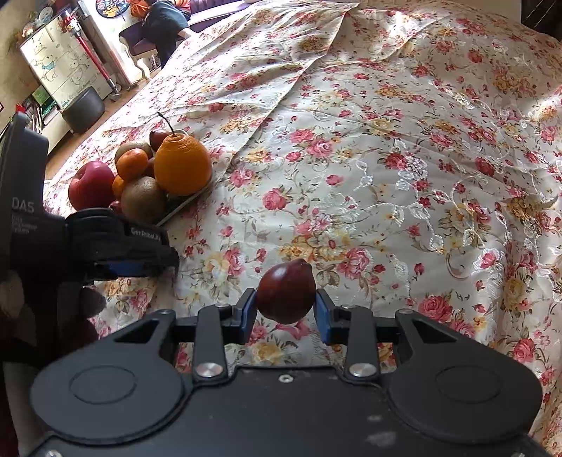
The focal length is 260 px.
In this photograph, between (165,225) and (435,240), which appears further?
(165,225)

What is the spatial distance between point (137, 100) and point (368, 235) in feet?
2.106

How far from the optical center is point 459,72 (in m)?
0.298

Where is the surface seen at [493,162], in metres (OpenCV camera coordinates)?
(0.227, -0.074, 0.217)

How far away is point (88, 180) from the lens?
253 millimetres

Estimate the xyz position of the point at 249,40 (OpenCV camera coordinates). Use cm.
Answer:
(-8.8, -43.4, 48.3)

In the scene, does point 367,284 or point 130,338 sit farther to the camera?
point 367,284

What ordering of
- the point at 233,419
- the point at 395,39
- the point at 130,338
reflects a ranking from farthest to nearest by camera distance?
the point at 395,39, the point at 130,338, the point at 233,419

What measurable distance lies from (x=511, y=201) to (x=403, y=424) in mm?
260

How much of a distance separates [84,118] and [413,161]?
8.121 feet

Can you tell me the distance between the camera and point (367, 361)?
59 millimetres

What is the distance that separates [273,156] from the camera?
0.273m

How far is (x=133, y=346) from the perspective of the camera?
5.9 centimetres

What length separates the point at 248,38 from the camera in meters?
0.492

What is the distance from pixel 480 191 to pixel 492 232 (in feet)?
0.161

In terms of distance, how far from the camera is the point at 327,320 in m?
0.097

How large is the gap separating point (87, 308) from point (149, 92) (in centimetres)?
60.0

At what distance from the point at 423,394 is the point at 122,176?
1.087 feet

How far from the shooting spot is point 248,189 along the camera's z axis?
25.9 cm

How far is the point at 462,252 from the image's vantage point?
0.590ft

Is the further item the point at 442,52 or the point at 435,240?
the point at 442,52

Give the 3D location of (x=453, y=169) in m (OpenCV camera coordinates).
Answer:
(0.166, -0.060, 0.220)

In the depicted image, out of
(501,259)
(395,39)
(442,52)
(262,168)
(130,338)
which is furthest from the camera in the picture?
(395,39)
